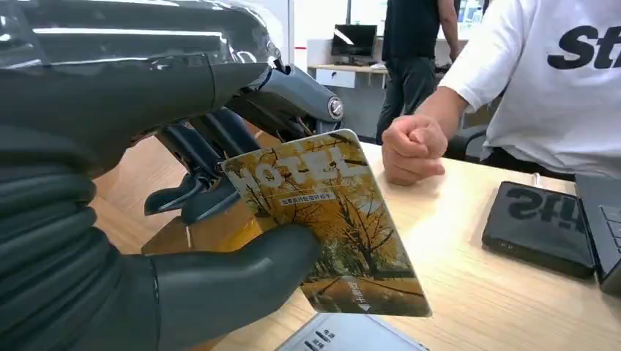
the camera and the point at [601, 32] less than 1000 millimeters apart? Yep.
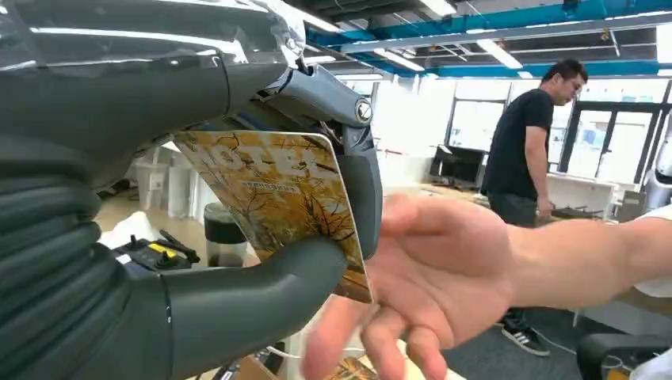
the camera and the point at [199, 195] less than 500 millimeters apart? Nope.
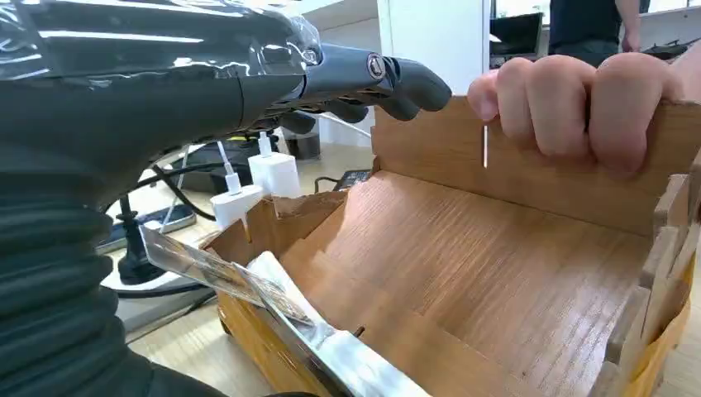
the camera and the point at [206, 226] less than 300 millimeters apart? Nope.
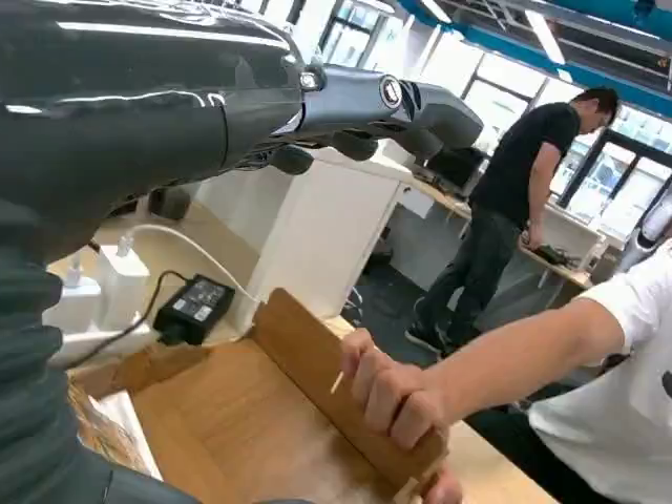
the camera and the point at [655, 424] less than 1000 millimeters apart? Yep.
